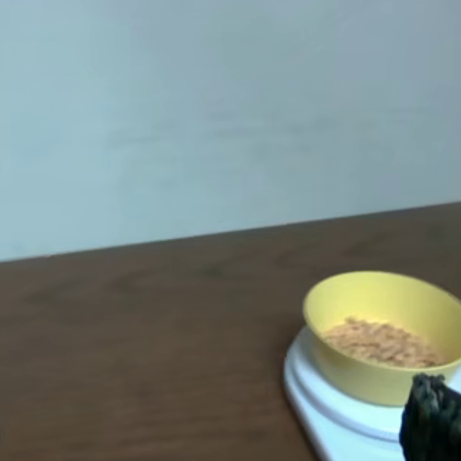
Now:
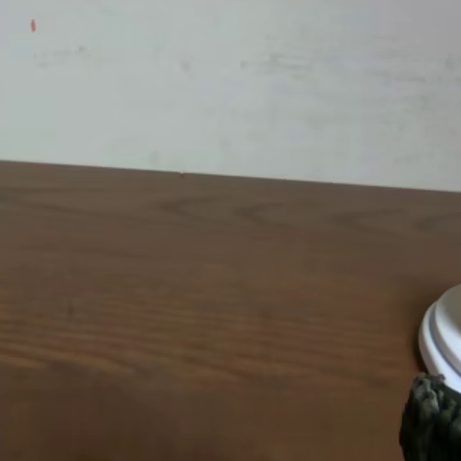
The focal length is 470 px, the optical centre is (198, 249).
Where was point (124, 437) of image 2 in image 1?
out of view
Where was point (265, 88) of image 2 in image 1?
[113, 163]
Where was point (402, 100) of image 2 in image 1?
[240, 153]
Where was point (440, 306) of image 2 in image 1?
[296, 346]
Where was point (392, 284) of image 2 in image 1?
[259, 329]
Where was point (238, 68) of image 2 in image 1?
[83, 148]
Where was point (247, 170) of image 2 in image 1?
[113, 240]
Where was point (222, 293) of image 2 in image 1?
[100, 379]
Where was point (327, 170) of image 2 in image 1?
[189, 226]
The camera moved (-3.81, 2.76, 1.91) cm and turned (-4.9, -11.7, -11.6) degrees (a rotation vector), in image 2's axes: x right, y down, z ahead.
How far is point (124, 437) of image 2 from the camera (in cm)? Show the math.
Same point in image 1: out of view, so can't triangulate
Depth ≈ 27.2 cm
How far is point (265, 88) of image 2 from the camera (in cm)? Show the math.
Same point in image 1: (113, 163)
Lens distortion: small
Without the rotation = (113, 163) rotated by (4.9, 11.7, 11.6) degrees = (232, 116)
Parallax in x = 232 - 265 = -33 px
Pixels from centre = 232 - 198 = 34 px
Depth = (focal length × move right - pixels from centre × move ahead) / parallax = (470 × (-3.81) - 34 × 1.91) / (-33) = (-1790.7 - 64.94) / (-33) = -1855.64 / (-33) = 56.2 cm
